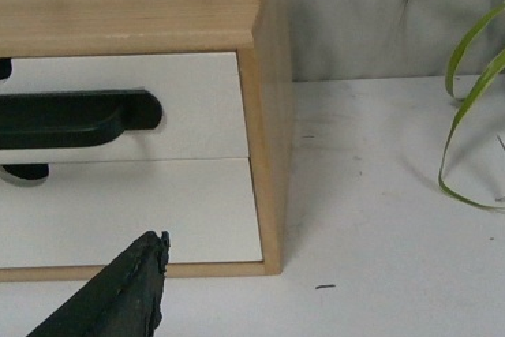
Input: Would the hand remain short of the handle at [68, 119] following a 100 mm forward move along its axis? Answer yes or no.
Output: Yes
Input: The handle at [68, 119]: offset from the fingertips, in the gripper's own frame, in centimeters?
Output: 16.4 cm to the left; 10.2 cm down; 21.1 cm forward
